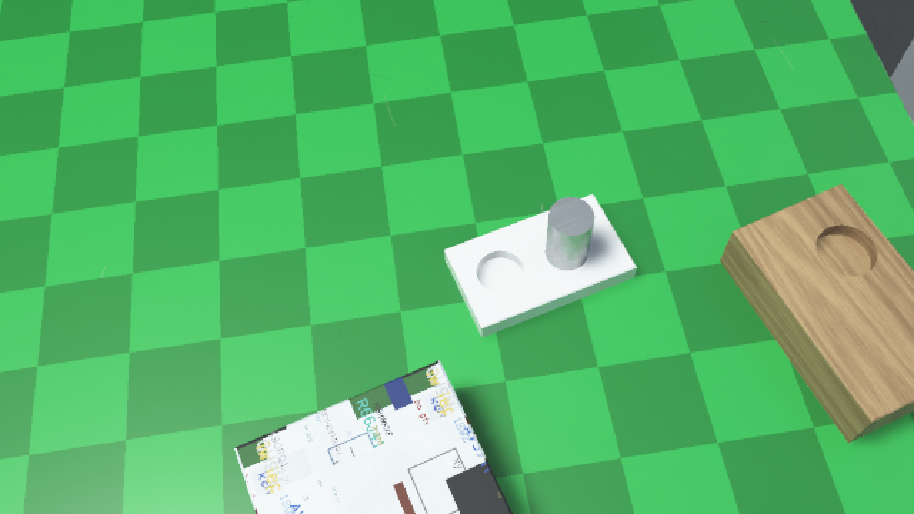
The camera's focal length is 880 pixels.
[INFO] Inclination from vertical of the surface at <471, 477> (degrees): 90°
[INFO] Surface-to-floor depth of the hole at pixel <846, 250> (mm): 6 millimeters
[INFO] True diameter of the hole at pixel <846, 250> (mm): 21 millimeters
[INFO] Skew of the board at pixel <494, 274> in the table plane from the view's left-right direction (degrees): 22°
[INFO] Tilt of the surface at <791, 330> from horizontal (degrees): 90°
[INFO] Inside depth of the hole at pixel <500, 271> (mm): 5 millimeters
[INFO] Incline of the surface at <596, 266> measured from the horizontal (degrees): 0°
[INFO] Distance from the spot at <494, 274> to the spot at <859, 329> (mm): 126 millimeters
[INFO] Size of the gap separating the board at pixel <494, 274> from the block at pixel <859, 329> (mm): 33 millimeters
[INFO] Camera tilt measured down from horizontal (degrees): 60°
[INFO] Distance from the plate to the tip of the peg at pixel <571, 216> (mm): 25 millimeters
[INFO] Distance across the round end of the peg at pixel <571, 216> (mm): 16 millimeters
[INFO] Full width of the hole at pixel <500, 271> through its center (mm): 18 millimeters
